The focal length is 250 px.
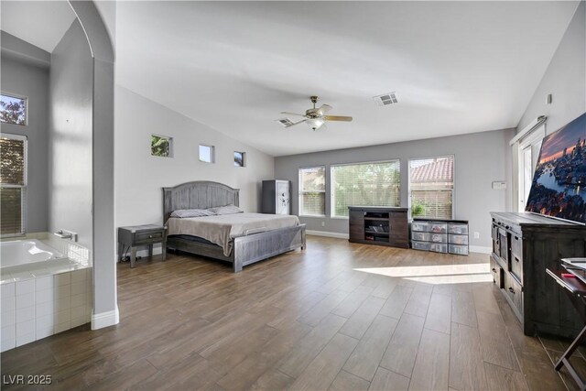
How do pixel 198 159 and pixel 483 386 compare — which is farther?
pixel 198 159

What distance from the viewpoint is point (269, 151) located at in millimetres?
7602

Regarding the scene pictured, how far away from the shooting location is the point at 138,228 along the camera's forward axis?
4.37m

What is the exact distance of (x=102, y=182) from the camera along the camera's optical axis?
2254mm

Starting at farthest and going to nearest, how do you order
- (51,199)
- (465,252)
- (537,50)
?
1. (465,252)
2. (51,199)
3. (537,50)

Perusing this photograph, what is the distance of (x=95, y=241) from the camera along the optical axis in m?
2.22

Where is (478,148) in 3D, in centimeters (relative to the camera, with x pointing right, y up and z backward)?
(380, 96, -507)

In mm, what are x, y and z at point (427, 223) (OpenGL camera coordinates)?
(2812, -595, -5180)

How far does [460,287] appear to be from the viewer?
3176mm

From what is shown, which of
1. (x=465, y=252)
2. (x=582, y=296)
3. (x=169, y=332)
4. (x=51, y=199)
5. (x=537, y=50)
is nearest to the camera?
(x=582, y=296)

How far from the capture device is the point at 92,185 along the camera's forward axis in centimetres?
228

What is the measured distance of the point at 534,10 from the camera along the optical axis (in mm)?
2176

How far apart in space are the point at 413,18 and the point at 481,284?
331 centimetres

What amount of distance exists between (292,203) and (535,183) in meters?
5.69

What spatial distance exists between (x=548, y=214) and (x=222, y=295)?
3.60 meters

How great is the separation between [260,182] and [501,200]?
583 centimetres

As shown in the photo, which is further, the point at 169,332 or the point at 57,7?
the point at 57,7

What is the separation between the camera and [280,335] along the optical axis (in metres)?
2.11

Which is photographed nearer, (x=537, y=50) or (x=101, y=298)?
(x=101, y=298)

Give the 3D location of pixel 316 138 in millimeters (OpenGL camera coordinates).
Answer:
(577, 1404, -6109)

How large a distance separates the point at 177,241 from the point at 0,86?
337 cm

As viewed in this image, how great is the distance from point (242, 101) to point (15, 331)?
157 inches

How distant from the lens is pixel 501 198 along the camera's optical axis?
15.9 ft
